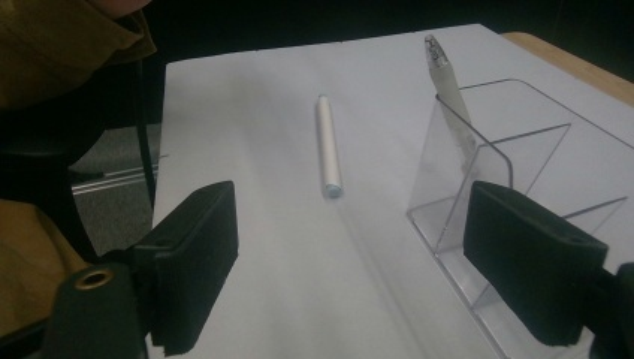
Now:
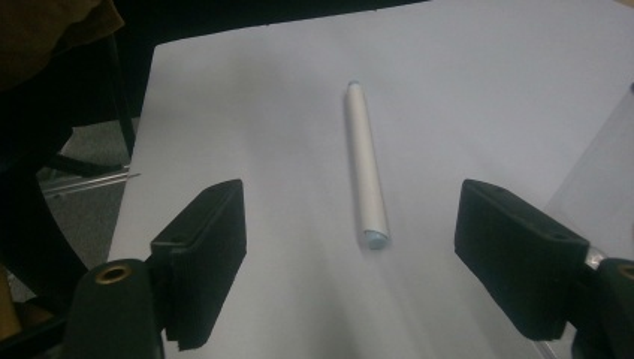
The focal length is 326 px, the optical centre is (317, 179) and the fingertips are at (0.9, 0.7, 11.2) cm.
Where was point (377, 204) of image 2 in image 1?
[335, 169]
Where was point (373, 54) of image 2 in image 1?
[337, 76]
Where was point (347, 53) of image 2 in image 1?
[318, 74]
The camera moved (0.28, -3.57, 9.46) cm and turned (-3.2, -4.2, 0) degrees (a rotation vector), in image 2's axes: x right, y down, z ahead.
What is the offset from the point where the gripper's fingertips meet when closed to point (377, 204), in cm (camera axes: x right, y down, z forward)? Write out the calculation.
Same point in image 1: (335, 169)
Lens distortion: small
Corrected for the turn = (335, 169) rotated by (3.2, 4.2, 0) degrees = (359, 151)
Disparity in y = 151 - 204 = -53 px
Pixels from centre = 151 - 179 = -28 px
Depth = (focal length * move down - pixels from centre * move ahead) / disparity = (326 * (-3.57) - (-28) * 9.46) / (-53) = (-1163.82 - (-264.88)) / (-53) = -898.94 / (-53) = 17.0 cm
Right of the camera = (x - centre x) * depth / focal length = (377 - 317) * 17.0 / 326 = 3.1 cm
Down from the camera = (y - centre y) * depth / focal length = (204 - 179) * 17.0 / 326 = 1.3 cm
From the fingertips = (right, down, depth) - fingertips = (3.1, 1.3, 17.0) - (0.9, 0.7, 11.2) = (2.2, 0.6, 5.8) cm
If I closed now, would that point be between the fingertips? no
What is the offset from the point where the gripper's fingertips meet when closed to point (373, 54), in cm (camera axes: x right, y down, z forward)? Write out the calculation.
Same point in image 1: (337, 76)
Lens distortion: small
Corrected for the turn = (337, 76) rotated by (3.2, 4.2, 0) degrees = (362, 55)
Disparity in x = 362 - 373 = -11 px
Pixels from centre = 362 - 317 = 45 px
Depth = (focal length * move right - pixels from centre * move ahead) / disparity = (326 * 0.28 - 45 * 9.46) / (-11) = (91.28 - 425.7) / (-11) = -334.42 / (-11) = 30.4 cm
Right of the camera = (x - centre x) * depth / focal length = (373 - 317) * 30.4 / 326 = 5.2 cm
Down from the camera = (y - centre y) * depth / focal length = (54 - 179) * 30.4 / 326 = -11.7 cm
From the fingertips = (right, down, depth) - fingertips = (5.2, -11.7, 30.4) - (0.9, 0.7, 11.2) = (4.3, -12.4, 19.2) cm
If I closed now, would that point be between the fingertips? no
